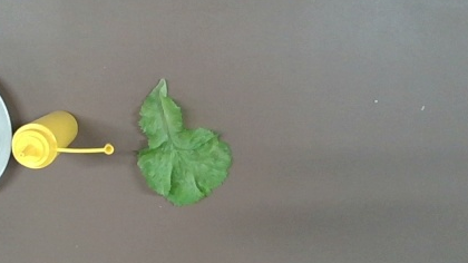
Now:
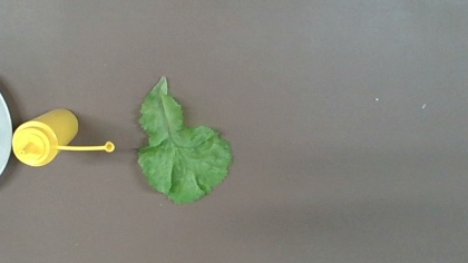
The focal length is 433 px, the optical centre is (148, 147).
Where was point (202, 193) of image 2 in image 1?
[201, 195]
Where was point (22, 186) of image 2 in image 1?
[22, 188]
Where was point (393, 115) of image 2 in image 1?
[393, 117]
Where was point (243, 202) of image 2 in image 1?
[242, 204]
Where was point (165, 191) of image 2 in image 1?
[164, 193]
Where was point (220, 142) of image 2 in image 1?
[219, 144]
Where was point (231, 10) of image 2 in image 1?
[230, 12]
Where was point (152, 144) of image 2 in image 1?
[151, 146]
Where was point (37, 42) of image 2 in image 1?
[36, 45]
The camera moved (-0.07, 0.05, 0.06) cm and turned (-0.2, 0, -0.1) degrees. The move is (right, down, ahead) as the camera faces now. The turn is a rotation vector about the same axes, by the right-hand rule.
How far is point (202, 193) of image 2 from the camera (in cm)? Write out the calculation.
In image 1: (201, 195)
Lens distortion: small
With the camera's turn undone = (201, 195) rotated by (0.2, 0, 0.1) degrees = (201, 194)
Shift in x = 201 - 202 = -1 px, too small to triangulate
Depth by eye ≈ 59.0 cm
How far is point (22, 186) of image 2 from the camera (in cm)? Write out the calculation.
In image 1: (22, 188)
Lens distortion: small
With the camera's turn undone = (22, 188) rotated by (0.2, 0, 0.1) degrees = (22, 186)
Shift in x = 22 - 22 = 0 px, too small to triangulate
Depth by eye ≈ 60.0 cm
